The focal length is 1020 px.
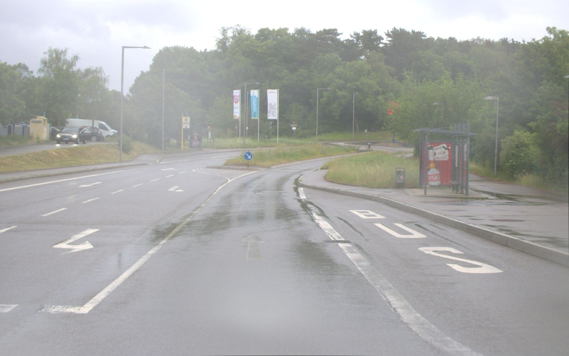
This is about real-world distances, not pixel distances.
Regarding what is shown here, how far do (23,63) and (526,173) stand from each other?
4228cm

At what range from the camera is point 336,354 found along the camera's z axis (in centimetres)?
737

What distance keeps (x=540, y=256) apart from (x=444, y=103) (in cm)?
6286

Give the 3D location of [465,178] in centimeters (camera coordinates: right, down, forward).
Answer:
(675, 15, 3754)

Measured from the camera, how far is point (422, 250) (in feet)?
50.0

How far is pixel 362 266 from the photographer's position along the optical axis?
13157 mm

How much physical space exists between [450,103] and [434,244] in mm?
63984

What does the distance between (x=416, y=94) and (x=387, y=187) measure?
1800 inches

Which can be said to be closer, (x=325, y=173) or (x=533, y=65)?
(x=325, y=173)

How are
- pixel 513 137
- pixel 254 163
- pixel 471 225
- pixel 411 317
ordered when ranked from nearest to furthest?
pixel 411 317 < pixel 471 225 < pixel 513 137 < pixel 254 163

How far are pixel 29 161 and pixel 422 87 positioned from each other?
39583 millimetres

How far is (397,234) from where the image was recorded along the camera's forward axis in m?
18.1

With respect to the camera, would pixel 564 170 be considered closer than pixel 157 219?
No

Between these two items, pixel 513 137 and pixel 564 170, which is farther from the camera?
pixel 513 137

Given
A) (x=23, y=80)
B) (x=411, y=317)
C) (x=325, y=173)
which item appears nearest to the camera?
(x=411, y=317)

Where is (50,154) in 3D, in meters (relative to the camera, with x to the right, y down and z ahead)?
(-12.77, -1.09, 55.94)

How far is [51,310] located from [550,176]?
38987mm

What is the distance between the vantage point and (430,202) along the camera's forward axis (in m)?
26.3

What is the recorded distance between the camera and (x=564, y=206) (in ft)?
77.1

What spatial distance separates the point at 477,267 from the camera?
12949mm

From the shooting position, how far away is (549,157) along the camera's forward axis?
4768 cm

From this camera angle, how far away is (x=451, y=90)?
77.7 metres

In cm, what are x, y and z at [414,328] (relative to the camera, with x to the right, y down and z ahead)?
(110, 128, 849)
